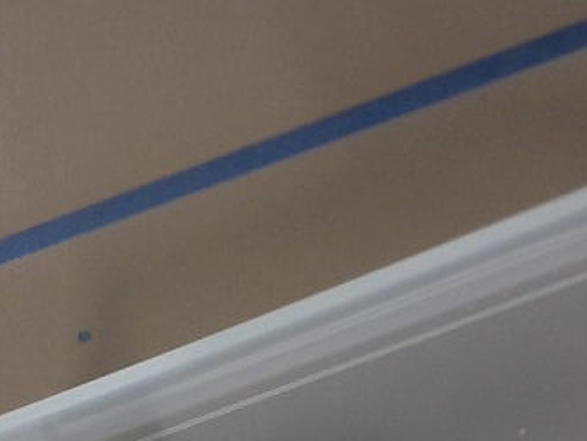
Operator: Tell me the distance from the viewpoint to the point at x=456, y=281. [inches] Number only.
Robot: 12.1
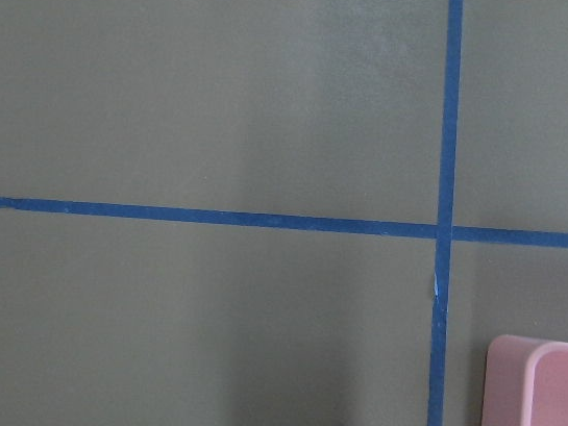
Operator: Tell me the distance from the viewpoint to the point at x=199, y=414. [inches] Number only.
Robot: 13.9
